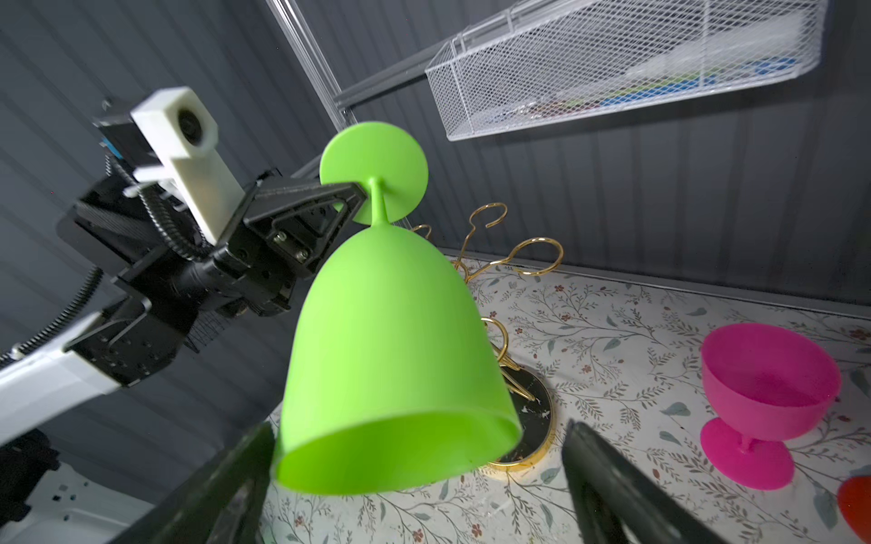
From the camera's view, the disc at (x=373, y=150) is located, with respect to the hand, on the left.
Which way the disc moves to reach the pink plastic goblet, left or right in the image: right.
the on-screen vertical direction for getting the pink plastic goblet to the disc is up
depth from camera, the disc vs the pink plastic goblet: closer
